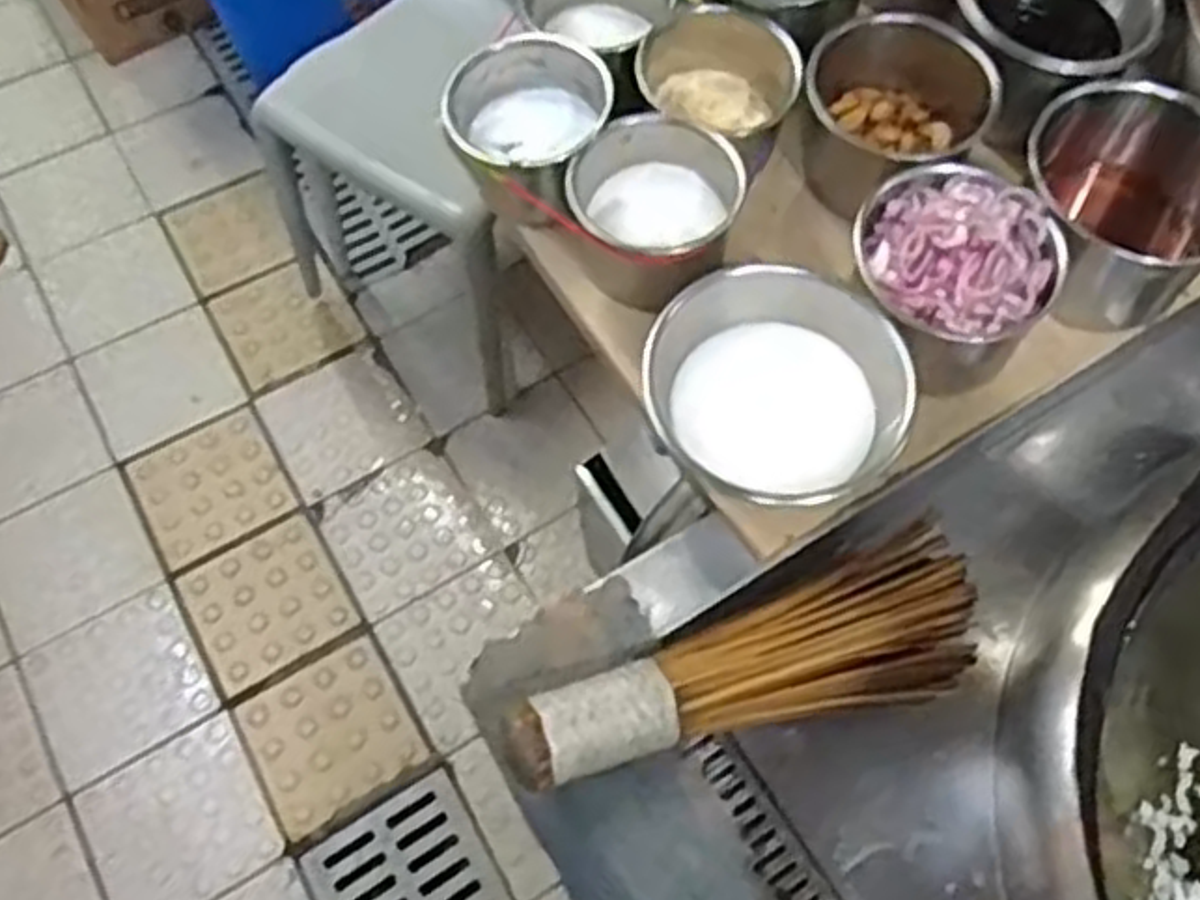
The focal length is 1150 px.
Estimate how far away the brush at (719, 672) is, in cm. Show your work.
Edges: (520, 784), (973, 580)
Actual size across the line of sight ≈ 29.0 cm
Size in the image = √((973 − 520)² + (784 − 580)²) = 497 px
Distance = focal length × actual size ÷ size in the image = 1150 × 29.0 ÷ 497 = 67.1 cm
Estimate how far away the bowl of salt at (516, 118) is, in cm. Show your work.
Edges: (526, 31), (527, 226)
Actual size across the line of sight ≈ 14.5 cm
Size in the image = √((527 − 526)² + (226 − 31)²) = 195 px
Distance = focal length × actual size ÷ size in the image = 1150 × 14.5 ÷ 195 = 85.5 cm
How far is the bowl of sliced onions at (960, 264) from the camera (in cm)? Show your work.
Edges: (890, 178), (999, 371)
Actual size across the line of sight ≈ 15.1 cm
Size in the image = √((999 − 890)² + (371 − 178)²) = 222 px
Distance = focal length × actual size ÷ size in the image = 1150 × 15.1 ÷ 222 = 78.2 cm
